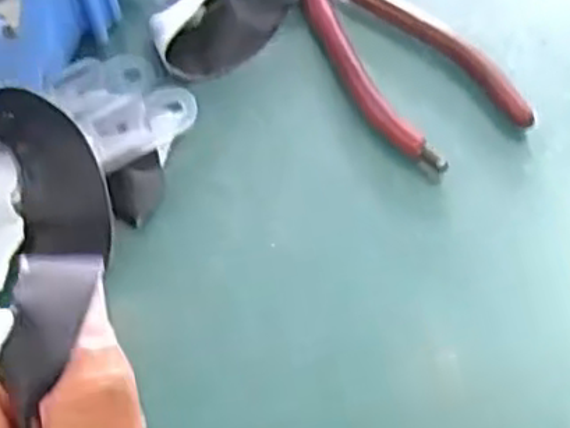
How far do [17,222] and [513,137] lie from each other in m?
0.200

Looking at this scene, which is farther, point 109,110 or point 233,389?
point 109,110

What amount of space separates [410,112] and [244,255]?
0.307 feet

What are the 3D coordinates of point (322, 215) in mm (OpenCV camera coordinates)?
(15, 1, 360)

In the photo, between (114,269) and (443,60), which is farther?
(443,60)

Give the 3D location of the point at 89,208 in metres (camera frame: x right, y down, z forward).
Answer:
(-0.073, -0.002, 0.346)

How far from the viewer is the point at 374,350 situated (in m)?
0.333

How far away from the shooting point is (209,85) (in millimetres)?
388

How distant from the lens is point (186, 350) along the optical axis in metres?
0.330

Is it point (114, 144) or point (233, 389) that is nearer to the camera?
point (233, 389)

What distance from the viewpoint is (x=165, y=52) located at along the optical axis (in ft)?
1.263

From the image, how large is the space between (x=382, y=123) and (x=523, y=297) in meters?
0.089

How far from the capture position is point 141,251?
35.3cm

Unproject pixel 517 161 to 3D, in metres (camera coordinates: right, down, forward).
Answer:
(0.094, -0.021, 0.370)

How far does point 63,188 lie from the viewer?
1.132 feet

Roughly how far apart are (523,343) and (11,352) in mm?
203

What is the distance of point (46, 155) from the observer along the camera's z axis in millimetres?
348

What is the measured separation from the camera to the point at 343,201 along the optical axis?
1.192 ft

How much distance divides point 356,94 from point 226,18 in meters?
0.066

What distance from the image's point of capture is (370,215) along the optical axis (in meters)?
0.360
